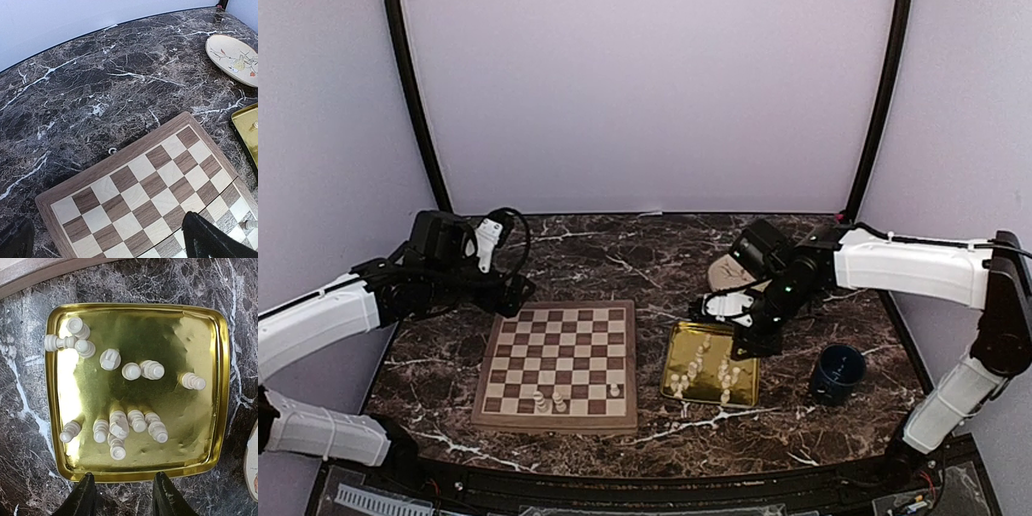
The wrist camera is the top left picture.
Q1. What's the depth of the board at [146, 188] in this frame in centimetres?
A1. That's 24.4 cm.

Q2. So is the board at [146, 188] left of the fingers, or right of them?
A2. Looks like right.

